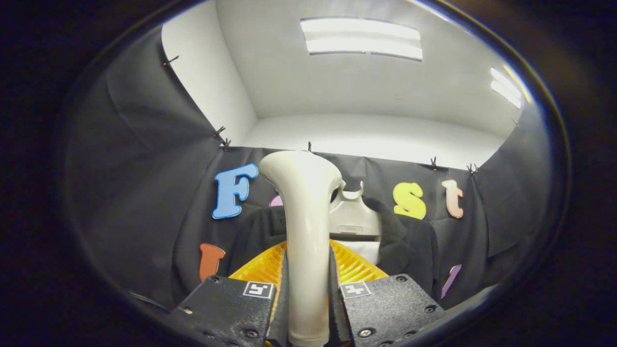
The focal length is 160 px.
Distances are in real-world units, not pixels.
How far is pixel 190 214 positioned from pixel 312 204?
0.778 metres

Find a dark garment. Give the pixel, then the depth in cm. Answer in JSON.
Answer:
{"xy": [412, 243], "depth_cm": 21.8}

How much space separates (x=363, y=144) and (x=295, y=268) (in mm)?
1530

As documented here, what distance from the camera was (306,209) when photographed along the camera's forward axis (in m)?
0.119

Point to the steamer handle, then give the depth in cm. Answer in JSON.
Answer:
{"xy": [306, 233], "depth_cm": 10.9}

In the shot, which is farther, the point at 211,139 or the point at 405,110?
the point at 405,110

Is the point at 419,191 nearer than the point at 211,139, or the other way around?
the point at 419,191

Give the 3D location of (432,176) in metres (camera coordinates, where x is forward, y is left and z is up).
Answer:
(0.776, -0.764, -0.019)

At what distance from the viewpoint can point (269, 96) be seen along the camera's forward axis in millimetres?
1812

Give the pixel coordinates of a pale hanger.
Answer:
(354, 213)

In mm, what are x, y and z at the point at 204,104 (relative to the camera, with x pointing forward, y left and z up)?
(1163, 1002, 767)

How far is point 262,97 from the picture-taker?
183.3 centimetres

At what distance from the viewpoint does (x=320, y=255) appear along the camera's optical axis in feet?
0.330

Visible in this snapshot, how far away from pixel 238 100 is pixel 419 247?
2.151m

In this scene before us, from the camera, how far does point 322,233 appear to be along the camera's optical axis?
112mm

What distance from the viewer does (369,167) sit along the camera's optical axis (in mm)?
866

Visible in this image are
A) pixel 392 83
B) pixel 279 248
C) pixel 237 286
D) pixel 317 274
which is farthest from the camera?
pixel 392 83

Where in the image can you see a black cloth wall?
(136, 158)

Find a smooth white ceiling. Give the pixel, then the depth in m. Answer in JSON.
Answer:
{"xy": [347, 88], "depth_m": 1.581}

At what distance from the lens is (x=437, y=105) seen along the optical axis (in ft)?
4.521

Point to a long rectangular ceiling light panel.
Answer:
(362, 39)

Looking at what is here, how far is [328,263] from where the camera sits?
9.9 cm

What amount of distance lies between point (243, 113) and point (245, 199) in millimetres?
1582
